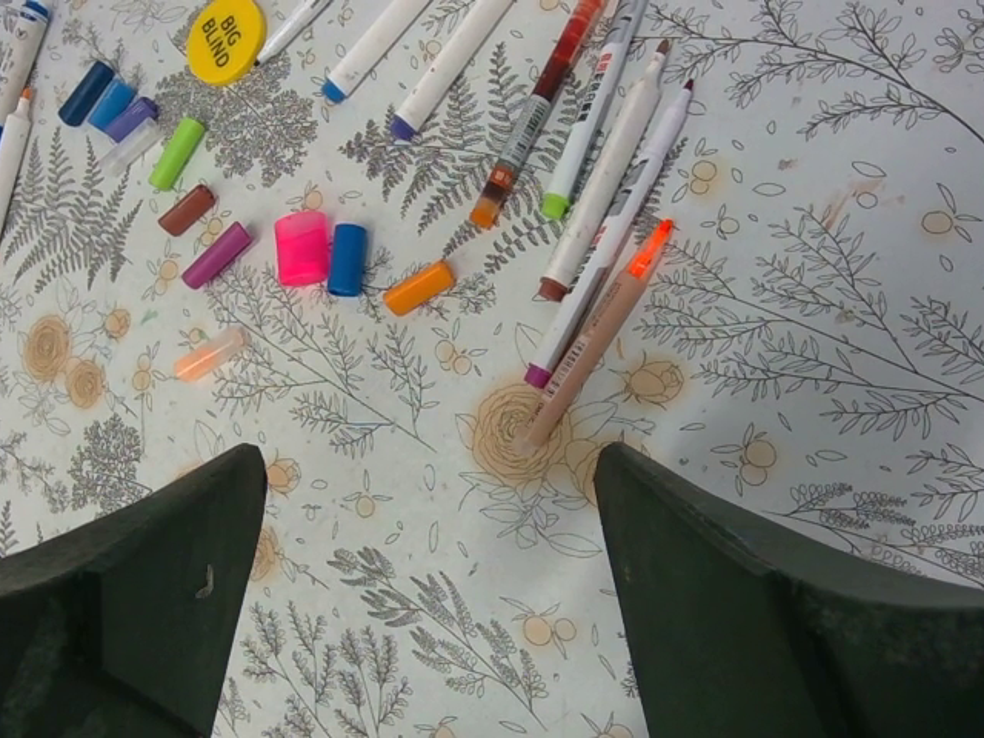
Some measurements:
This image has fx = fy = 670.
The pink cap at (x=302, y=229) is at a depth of 12 inches.
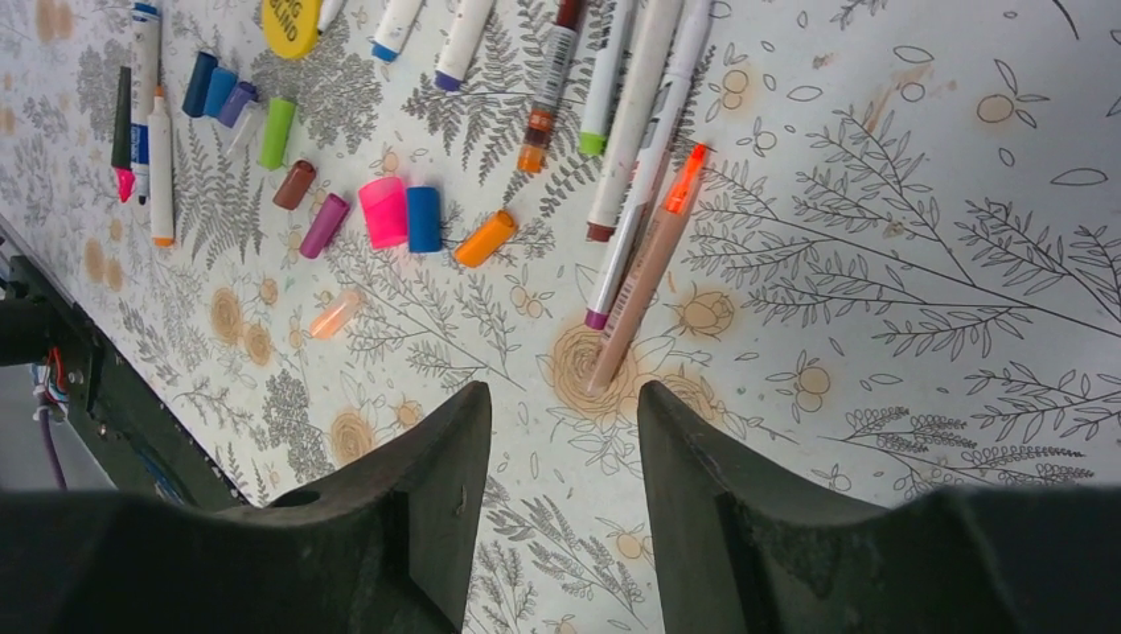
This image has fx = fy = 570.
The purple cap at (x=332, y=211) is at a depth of 12 inches.
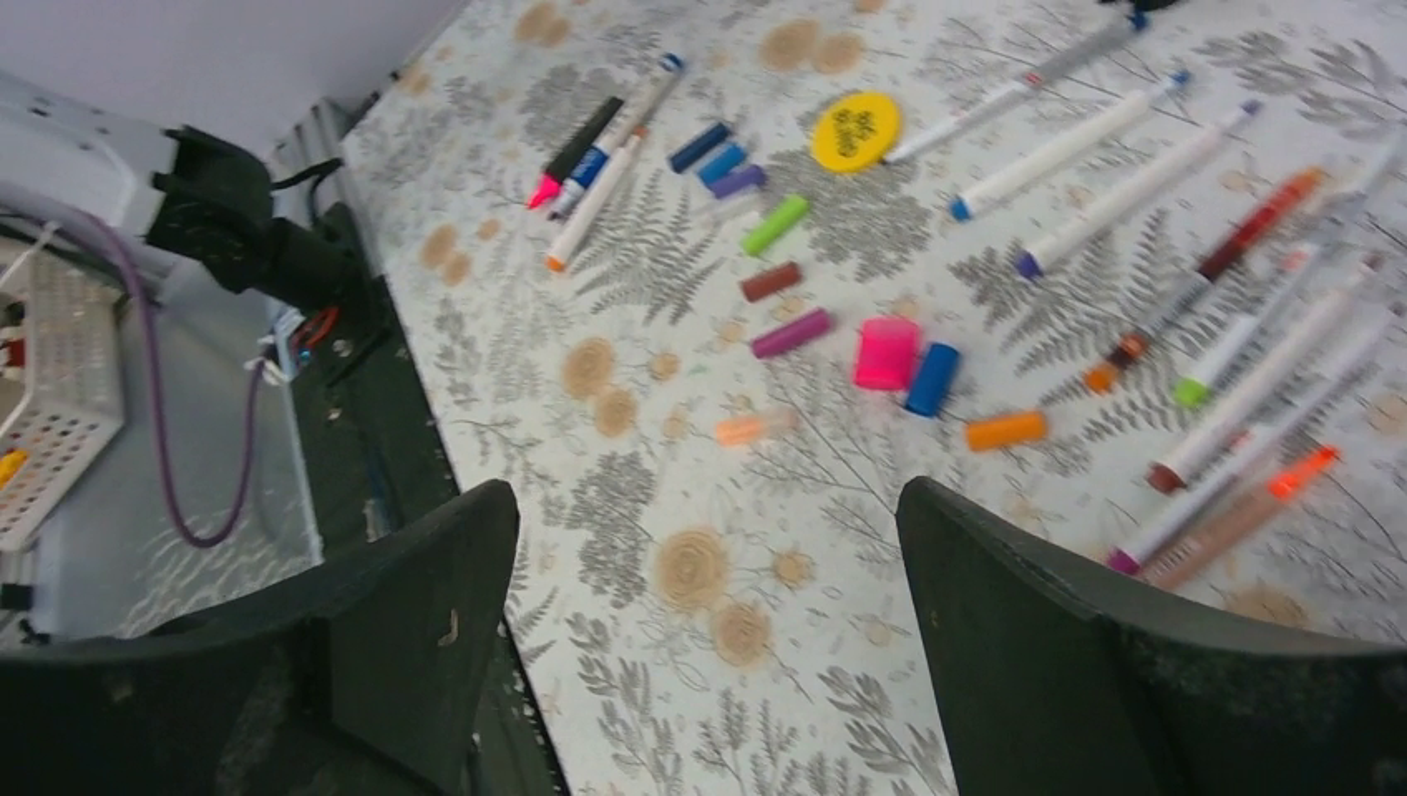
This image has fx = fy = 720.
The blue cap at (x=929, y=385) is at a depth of 12 inches.
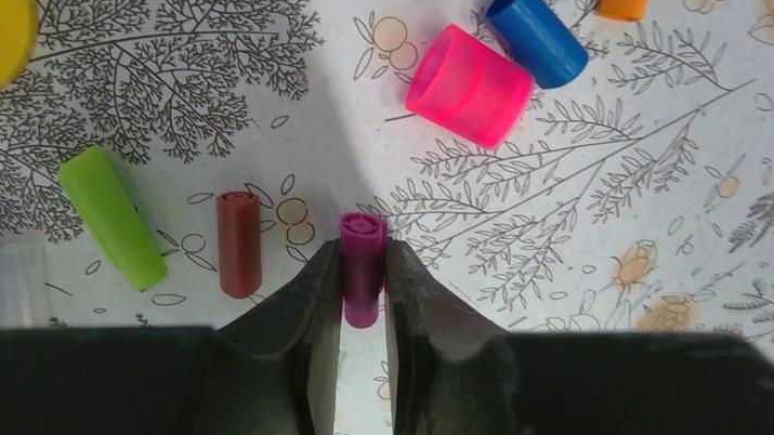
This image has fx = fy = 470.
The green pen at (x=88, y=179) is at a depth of 5 inches.
